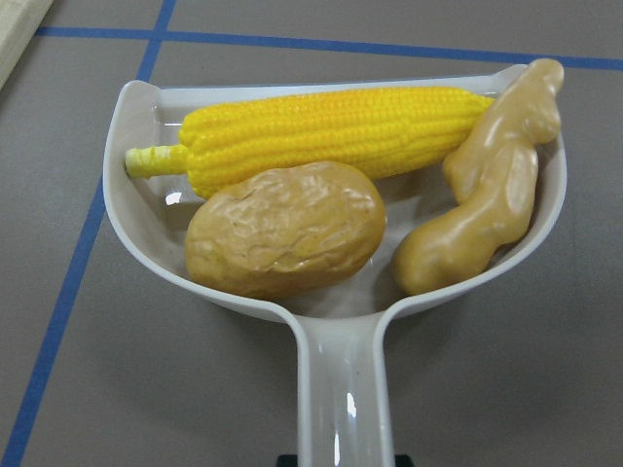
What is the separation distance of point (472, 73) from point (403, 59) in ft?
0.160

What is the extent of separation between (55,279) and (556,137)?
0.279 metres

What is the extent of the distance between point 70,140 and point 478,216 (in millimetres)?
263

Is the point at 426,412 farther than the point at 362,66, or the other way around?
the point at 362,66

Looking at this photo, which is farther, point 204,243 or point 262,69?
point 262,69

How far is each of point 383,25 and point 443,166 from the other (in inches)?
6.38

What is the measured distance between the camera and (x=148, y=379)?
23.7 centimetres

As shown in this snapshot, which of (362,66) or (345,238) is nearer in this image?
(345,238)

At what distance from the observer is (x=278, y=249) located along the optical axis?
19.1 cm

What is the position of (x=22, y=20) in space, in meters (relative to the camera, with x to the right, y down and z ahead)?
(-0.220, -0.164, 0.342)

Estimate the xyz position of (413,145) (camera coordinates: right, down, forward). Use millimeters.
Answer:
(50, -45, 224)

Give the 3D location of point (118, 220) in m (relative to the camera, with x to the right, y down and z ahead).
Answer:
(-0.087, -0.007, 0.204)

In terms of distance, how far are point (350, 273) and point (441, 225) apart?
0.152 ft

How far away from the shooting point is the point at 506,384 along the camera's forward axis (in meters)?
0.230

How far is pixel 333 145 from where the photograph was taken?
217 millimetres

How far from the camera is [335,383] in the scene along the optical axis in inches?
6.03

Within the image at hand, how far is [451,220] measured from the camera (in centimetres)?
20.4

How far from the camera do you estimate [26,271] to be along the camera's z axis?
10.44 inches

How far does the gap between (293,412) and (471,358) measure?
96 millimetres

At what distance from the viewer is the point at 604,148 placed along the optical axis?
286mm

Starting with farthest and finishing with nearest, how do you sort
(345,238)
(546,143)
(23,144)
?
(23,144), (546,143), (345,238)

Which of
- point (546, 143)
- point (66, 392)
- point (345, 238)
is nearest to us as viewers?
point (345, 238)

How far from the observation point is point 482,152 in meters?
0.214
